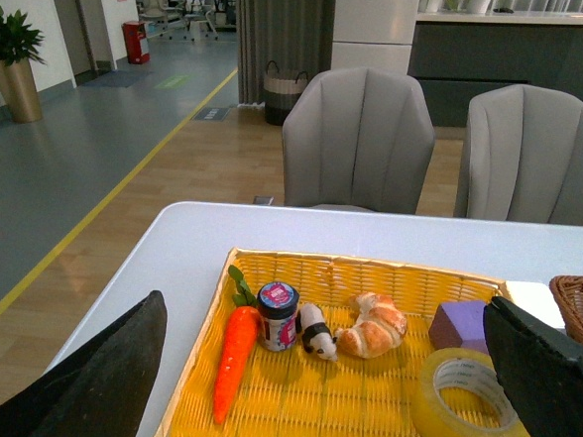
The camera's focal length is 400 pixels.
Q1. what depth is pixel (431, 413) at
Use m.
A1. Looks like 0.380 m.

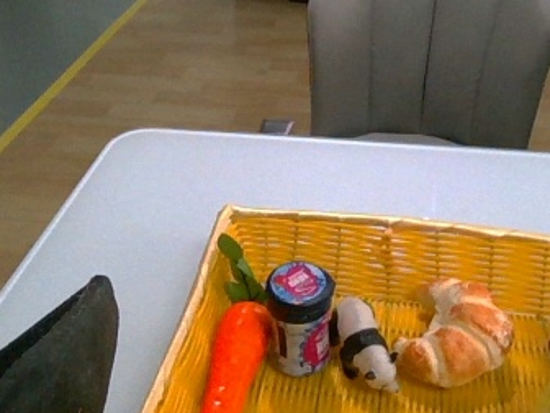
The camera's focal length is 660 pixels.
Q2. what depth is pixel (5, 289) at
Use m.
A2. Looks like 0.620 m.

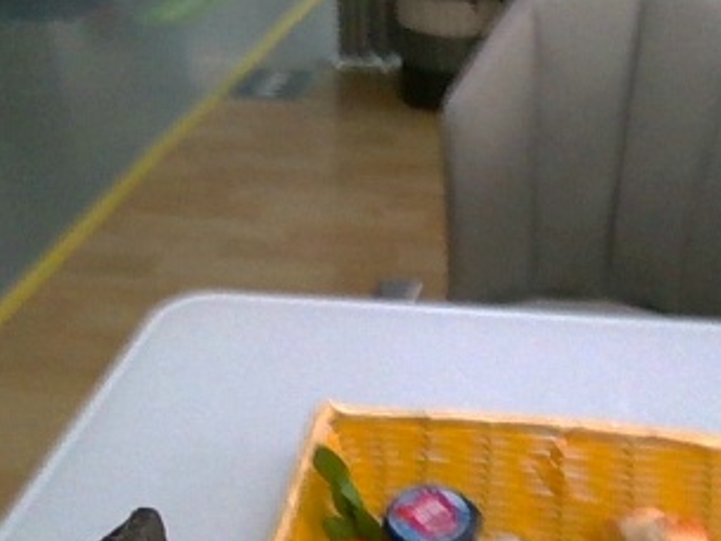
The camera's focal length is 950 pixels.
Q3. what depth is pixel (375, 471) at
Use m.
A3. Looks like 0.563 m.

